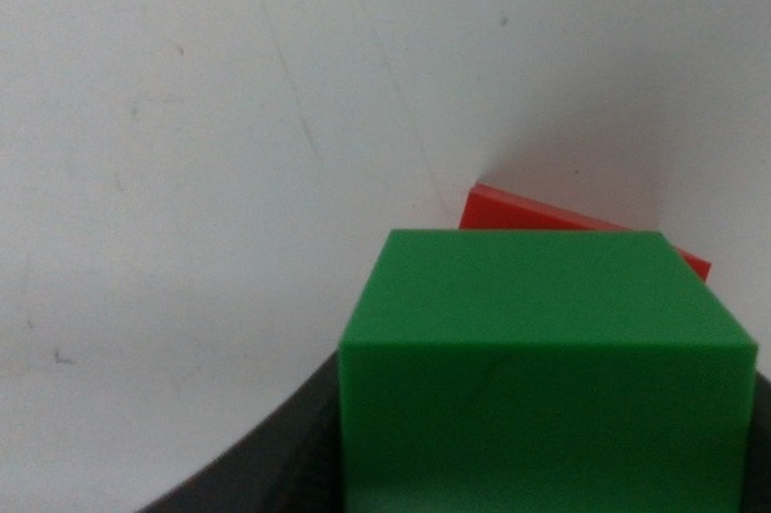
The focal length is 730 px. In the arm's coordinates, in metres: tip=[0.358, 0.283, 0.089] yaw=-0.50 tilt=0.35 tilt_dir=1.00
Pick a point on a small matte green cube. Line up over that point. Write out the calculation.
Small matte green cube: at (547, 357)
Spot straight below the gripper: (523, 422)
Offset right in the image ≈ 0.001 m
Offset up in the image ≈ 0.015 m
Image right, in the arm's axes = (cos(yaw), sin(yaw)) = (cos(-0.50), sin(-0.50)) = (0.878, -0.479)
Image up, in the arm's axes = (-sin(yaw), cos(yaw)) = (0.479, 0.878)
Move = offset right * image right + offset up * image up = 0.001 * (0.878, -0.479) + 0.015 * (0.479, 0.878) = (0.008, 0.013) m
Goal = tip + move = (0.358, 0.283) + (0.008, 0.013) = (0.366, 0.296) m
Length of the move = sqrt(0.008^2 + 0.013^2) = 0.015 m
Lined up to begin with (within 0.02 m)? 0.015 < 0.02, so yes
